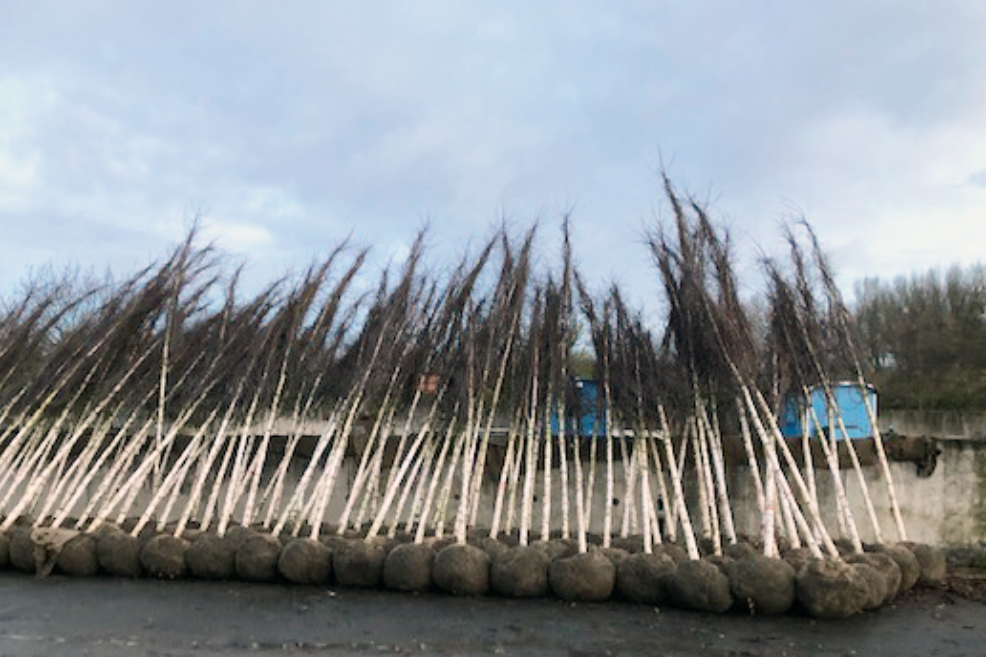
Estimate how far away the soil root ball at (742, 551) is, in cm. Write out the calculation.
Opposite edges: (722, 554), (759, 549)
True size: about 35.2 cm
Apparent size = sqrt((759 - 722)^2 + (554 - 549)^2) = 37 px
Focal length: about 890 px
Distance = focal length * true size / apparent size = 890 * 35.2 / 37 = 846.7 cm
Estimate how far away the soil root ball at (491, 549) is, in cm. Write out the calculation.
Opposite edges: (473, 537), (497, 557)
True size: about 31.2 cm
Apparent size = sqrt((497 - 473)^2 + (557 - 537)^2) = 31 px
Distance = focal length * true size / apparent size = 890 * 31.2 / 31 = 895.7 cm
